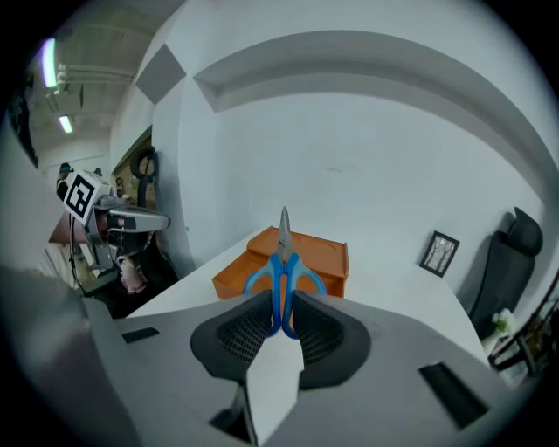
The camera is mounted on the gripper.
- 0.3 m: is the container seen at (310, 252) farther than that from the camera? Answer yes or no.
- Yes.
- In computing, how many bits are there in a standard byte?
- Eight bits
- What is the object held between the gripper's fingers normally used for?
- Cutting paper and similar materials
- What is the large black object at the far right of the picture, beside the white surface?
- It is a black chair with a headrest.
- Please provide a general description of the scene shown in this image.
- A gripper with dark, textured fingers holds a blue-handled tool with its metal end pointing upward, above a white surface in front of a plain white wall. An open orange-brown box sits behind it, with a small dark-framed item and a black chair to the right. On the left, a device bearing a black-and-white square marker is visible in front of a more cluttered area.
